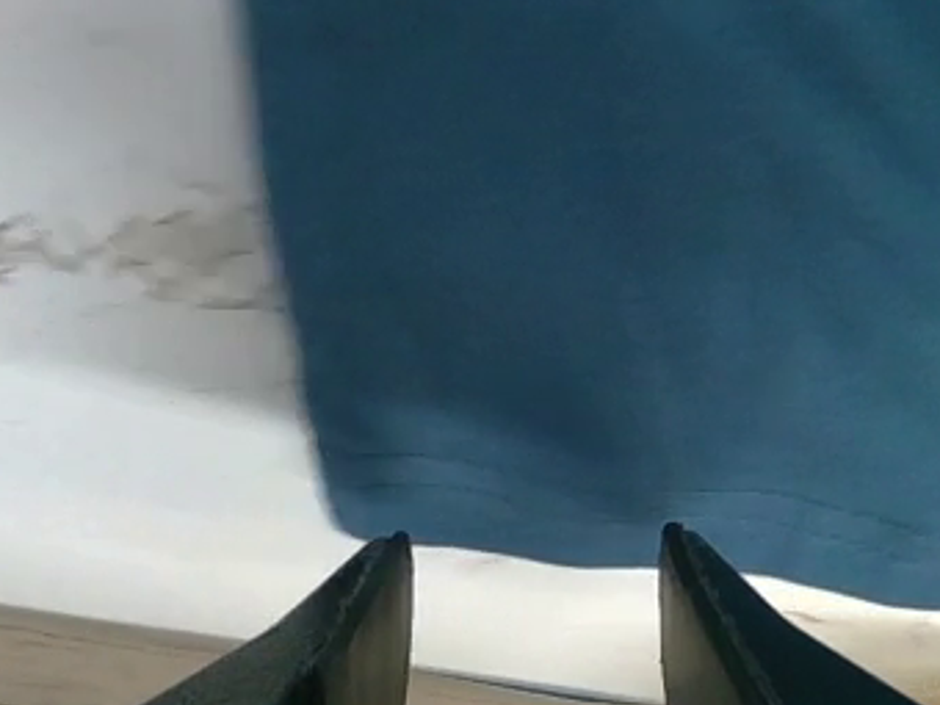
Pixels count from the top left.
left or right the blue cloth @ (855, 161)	right
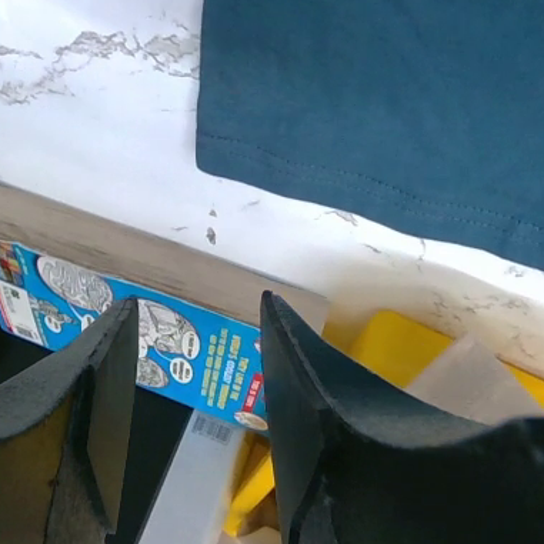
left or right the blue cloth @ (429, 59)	right
